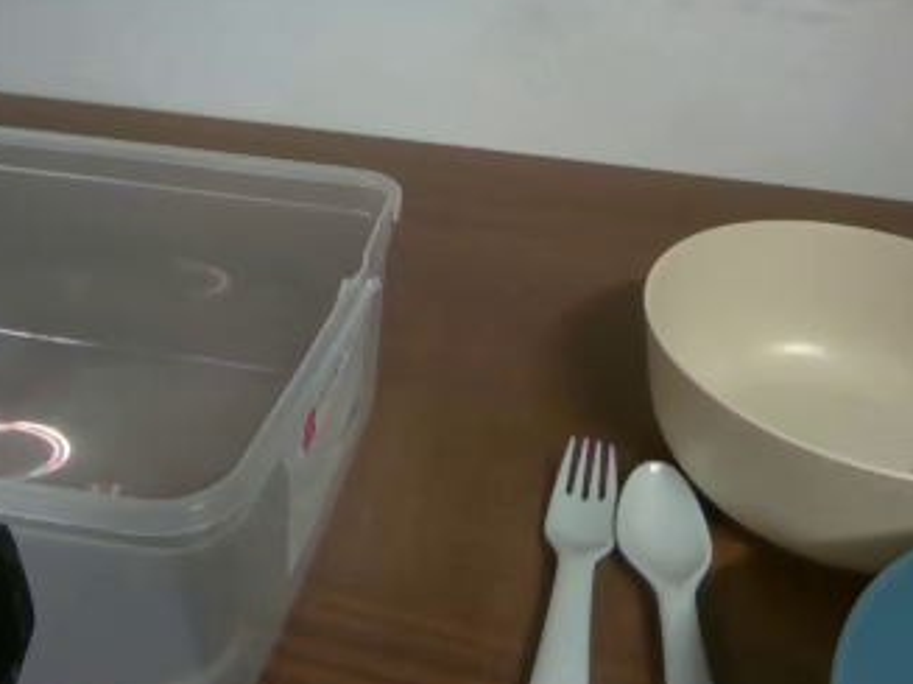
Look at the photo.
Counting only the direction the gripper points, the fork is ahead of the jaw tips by 186 mm.
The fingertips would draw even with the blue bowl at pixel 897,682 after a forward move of 89 mm.
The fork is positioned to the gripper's right.
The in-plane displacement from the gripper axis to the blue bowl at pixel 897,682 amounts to 109 mm to the right and 124 mm down.
